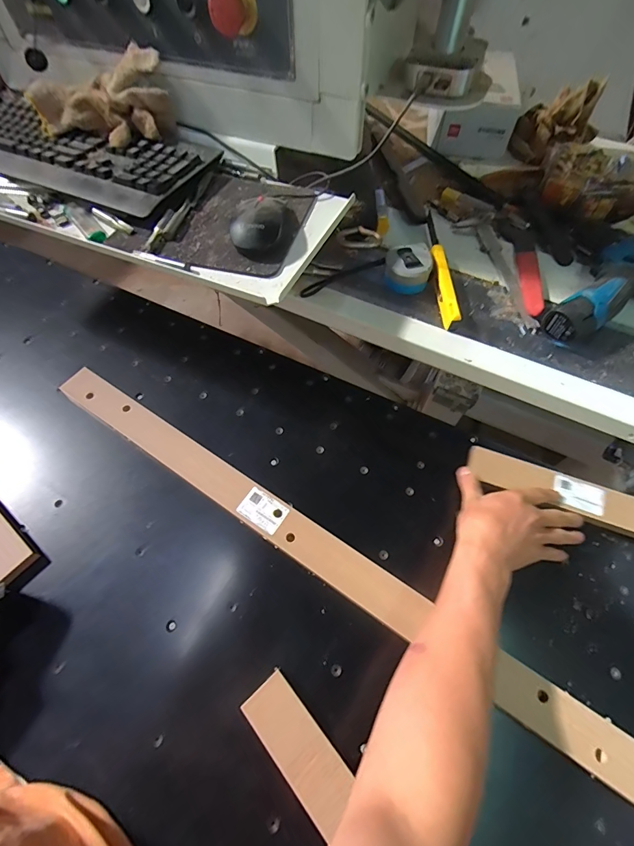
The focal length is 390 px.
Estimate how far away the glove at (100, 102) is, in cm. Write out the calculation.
Edge pixels: (33, 108), (159, 55)
Real span ≈ 17.3 cm
Span in pixels = √((159 − 33)² + (108 − 55)²) = 137 px
Depth = focal length × real span / span in pixels = 390 × 17.3 / 137 = 49.2 cm
